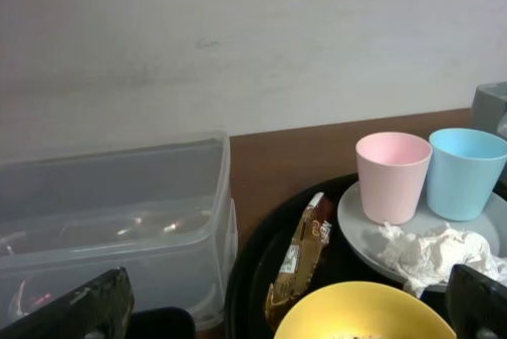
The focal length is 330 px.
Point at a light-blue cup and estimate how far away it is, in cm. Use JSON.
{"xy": [459, 167], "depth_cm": 31.3}
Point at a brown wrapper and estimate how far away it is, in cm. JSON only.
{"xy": [309, 239], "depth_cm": 32.7}
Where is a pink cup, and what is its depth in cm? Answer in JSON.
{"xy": [395, 153], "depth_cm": 35.9}
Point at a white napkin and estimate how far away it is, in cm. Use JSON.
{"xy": [422, 257], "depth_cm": 26.3}
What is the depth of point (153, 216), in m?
0.401
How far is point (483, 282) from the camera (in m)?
0.079
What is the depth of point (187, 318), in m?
0.235
